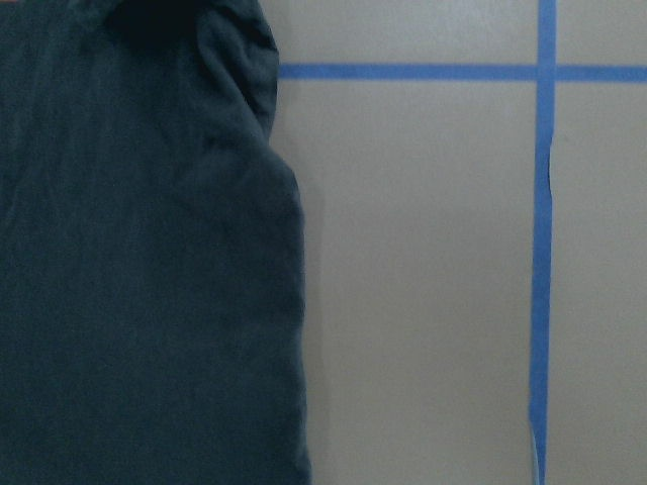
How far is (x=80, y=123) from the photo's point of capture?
0.888ft

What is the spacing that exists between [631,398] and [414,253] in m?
0.135

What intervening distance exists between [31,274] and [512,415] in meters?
0.278

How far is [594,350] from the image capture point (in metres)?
0.247

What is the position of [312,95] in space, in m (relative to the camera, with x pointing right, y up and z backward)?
(-0.007, 0.084, -0.270)

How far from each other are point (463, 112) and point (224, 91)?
0.134 metres

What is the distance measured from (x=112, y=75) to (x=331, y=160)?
0.135 meters

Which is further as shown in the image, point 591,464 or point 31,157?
point 31,157

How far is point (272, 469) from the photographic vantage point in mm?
250

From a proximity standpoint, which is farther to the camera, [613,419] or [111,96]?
[111,96]

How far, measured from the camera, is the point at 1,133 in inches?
10.91

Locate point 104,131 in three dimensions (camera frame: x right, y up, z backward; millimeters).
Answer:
(-127, 63, -269)

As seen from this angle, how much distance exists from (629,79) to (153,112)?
0.266 meters

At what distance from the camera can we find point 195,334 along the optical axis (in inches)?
10.23

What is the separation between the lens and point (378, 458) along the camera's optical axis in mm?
252

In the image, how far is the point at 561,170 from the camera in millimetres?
255

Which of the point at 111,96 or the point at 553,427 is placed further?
the point at 111,96

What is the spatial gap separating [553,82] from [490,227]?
0.089m

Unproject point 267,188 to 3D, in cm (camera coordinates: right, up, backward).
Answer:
(-3.1, 2.9, -25.5)

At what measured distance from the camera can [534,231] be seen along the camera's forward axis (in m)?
0.254

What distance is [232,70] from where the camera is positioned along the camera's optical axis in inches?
10.33
